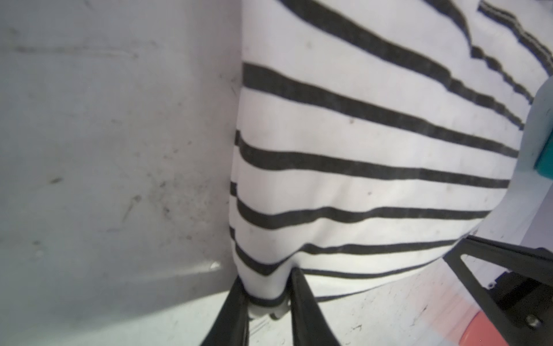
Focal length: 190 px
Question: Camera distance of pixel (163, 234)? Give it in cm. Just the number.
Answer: 7.2

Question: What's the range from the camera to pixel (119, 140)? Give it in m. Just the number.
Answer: 0.057

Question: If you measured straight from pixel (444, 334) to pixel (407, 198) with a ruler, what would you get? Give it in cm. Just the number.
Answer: 44.6

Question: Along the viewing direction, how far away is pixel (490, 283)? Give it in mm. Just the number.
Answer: 149

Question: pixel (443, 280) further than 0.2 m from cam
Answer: yes

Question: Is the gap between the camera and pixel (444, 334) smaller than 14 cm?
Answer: no

